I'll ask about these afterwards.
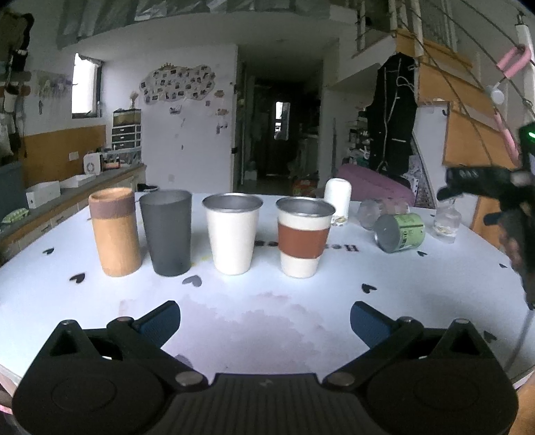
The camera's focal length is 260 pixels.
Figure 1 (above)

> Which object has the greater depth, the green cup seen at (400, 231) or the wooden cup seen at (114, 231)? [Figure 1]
Looks like the green cup.
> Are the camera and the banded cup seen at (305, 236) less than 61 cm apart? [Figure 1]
yes
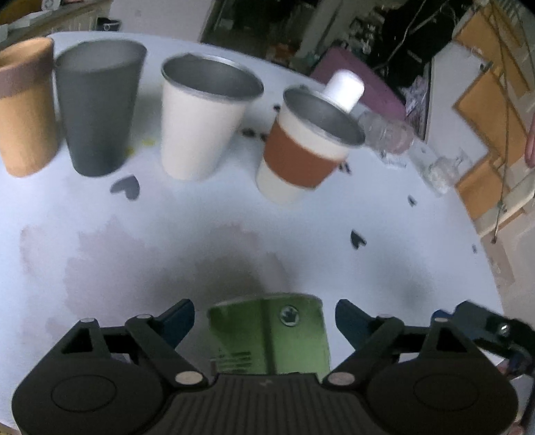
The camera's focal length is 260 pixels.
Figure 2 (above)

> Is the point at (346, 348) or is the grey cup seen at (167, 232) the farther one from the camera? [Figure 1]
I'd go with the grey cup seen at (167, 232).
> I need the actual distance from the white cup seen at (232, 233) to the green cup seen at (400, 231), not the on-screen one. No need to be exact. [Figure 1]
Just about 30 cm.
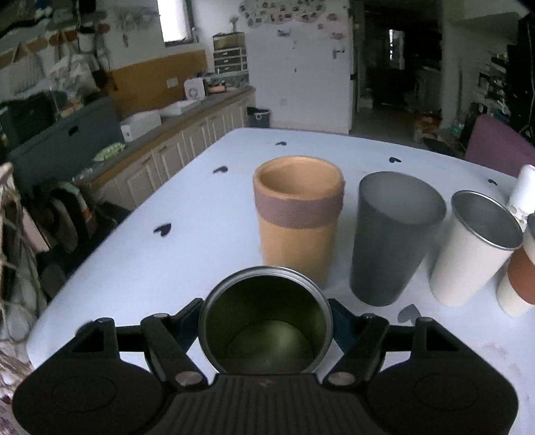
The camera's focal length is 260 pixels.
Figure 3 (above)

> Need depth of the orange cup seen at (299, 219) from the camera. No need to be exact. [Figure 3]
It's about 19 cm away.
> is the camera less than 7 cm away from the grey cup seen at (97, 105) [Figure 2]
no
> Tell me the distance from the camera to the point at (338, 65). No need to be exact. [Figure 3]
227 cm from the camera.
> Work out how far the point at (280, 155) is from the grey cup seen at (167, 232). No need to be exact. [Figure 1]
They're about 446 cm apart.
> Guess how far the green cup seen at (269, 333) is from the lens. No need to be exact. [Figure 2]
12 cm from the camera.
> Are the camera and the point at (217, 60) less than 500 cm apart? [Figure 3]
yes
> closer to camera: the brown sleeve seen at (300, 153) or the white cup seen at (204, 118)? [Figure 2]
The white cup is closer to the camera.
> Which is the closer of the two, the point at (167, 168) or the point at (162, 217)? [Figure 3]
That would be the point at (162, 217).
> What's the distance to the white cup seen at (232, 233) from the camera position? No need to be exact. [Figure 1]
Somewhere near 34 cm.
